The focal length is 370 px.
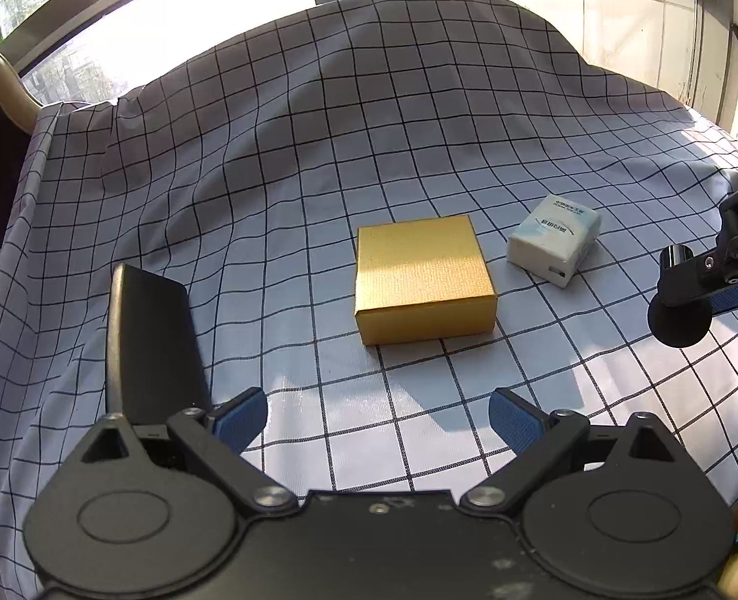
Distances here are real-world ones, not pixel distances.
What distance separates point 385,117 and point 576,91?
28.5cm

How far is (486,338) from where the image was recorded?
22.4 cm

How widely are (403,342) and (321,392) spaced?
0.061m

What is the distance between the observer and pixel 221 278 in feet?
1.007

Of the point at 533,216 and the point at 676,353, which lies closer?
the point at 676,353

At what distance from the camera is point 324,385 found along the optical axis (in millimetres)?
222

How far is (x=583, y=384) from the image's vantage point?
18.8 cm

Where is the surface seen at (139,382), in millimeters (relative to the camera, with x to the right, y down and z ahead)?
(-135, 48, 182)

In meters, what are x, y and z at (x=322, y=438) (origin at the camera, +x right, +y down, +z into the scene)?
(-0.027, 0.079, 0.197)

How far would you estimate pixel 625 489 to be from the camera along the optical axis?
51 mm

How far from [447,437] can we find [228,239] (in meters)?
0.276

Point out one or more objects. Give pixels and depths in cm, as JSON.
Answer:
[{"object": "brush", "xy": [680, 325], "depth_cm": 13.0}, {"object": "gold box", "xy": [423, 277], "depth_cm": 22.2}, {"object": "black case", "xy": [148, 341], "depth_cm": 21.5}, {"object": "checked cloth", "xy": [323, 175], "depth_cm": 36.0}]

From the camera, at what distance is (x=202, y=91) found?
1.177 feet

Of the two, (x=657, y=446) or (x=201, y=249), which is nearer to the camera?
(x=657, y=446)

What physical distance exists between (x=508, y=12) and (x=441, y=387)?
0.480m

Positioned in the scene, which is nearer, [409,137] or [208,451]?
[208,451]

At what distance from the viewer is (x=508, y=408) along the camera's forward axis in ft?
0.389

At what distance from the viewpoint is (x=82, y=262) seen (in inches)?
13.63
